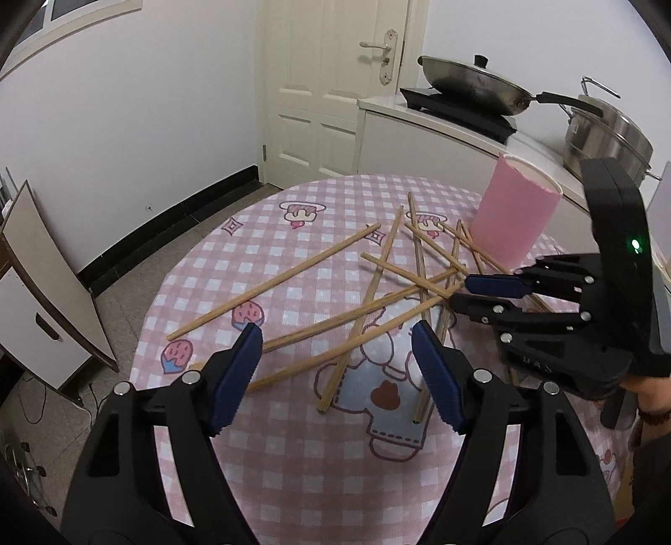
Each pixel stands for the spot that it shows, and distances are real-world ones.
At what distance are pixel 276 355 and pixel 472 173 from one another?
1.625 feet

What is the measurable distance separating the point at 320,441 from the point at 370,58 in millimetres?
1188

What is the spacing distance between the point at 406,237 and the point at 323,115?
1.121 m

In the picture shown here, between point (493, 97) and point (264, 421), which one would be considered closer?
point (264, 421)

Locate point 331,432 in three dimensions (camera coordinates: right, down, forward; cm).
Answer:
(-0.4, 10.8, 13.4)

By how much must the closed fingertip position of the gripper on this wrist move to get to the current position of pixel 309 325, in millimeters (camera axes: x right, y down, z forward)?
(-21, 16, 59)

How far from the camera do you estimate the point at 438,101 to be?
457mm

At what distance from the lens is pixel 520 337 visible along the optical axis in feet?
0.382

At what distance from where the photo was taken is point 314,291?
0.702 ft

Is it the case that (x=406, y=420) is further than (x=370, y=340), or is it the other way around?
(x=370, y=340)

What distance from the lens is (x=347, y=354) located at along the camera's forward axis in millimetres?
172

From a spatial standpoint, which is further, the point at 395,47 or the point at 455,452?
the point at 395,47

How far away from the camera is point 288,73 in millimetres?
1095

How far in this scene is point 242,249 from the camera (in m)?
0.241

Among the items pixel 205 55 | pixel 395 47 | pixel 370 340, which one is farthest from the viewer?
pixel 205 55

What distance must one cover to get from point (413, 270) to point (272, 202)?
0.181 meters

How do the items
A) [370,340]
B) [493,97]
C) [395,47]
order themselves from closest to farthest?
1. [370,340]
2. [493,97]
3. [395,47]

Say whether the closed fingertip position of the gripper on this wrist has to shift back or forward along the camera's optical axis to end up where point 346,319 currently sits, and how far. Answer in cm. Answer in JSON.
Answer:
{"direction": "forward", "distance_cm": 6.2}

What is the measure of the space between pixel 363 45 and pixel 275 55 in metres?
0.575

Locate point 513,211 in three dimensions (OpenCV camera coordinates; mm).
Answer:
(174, -46, 213)

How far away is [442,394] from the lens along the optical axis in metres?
0.071

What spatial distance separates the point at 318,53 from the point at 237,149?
0.803 metres

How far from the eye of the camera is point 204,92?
1.054m

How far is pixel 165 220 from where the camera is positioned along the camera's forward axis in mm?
1255

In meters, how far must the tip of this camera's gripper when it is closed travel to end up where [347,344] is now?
0.054

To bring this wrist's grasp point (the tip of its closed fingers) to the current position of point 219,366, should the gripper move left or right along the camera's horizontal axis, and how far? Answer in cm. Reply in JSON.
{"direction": "left", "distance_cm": 4.1}

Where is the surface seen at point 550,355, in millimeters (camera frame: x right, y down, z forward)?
(108, 49, 91)
